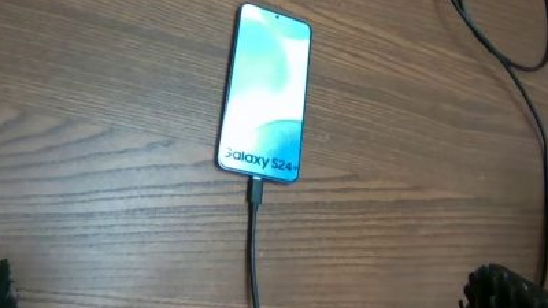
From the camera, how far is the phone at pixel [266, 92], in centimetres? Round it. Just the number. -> 39
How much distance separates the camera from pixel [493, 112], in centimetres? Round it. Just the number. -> 54
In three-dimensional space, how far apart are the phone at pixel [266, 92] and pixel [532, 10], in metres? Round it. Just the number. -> 0.43
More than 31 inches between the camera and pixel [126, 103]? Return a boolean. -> false
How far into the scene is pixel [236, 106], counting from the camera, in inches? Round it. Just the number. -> 15
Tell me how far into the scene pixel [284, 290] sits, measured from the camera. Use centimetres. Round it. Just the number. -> 37
